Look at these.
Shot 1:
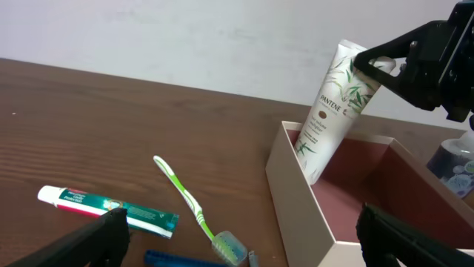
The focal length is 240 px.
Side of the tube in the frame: left.
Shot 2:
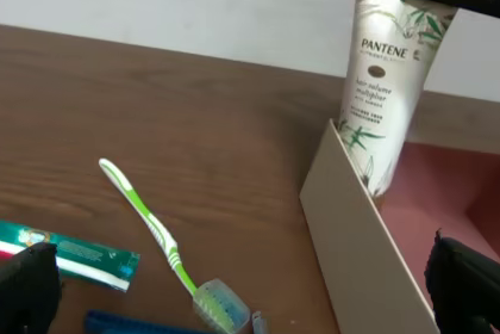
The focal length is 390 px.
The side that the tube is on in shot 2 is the right.
